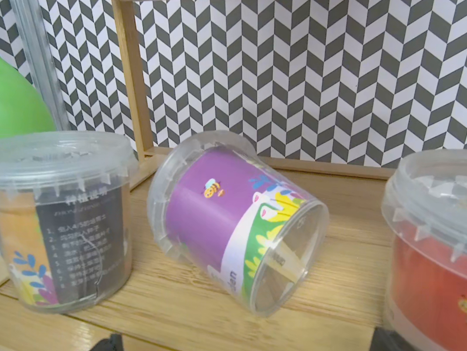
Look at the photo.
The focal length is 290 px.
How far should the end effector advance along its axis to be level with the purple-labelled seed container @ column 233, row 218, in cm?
4.3
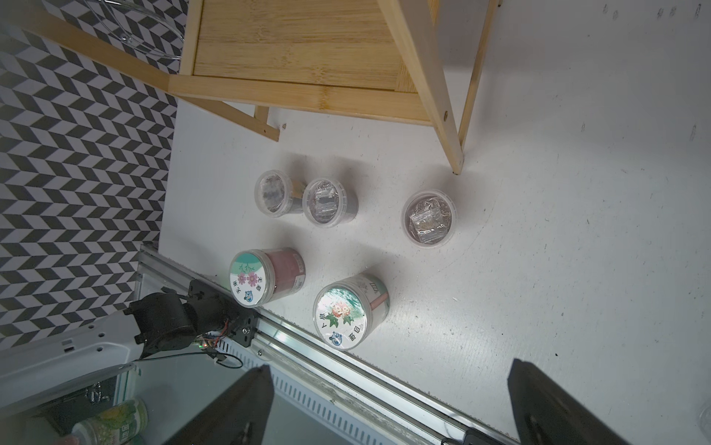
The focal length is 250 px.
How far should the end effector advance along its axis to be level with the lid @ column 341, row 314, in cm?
18.0
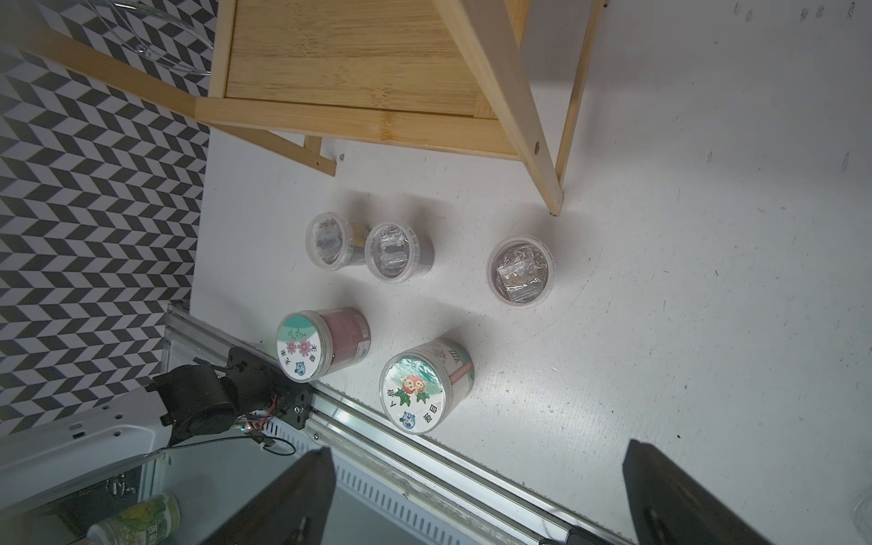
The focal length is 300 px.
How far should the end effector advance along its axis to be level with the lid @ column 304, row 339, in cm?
23.6
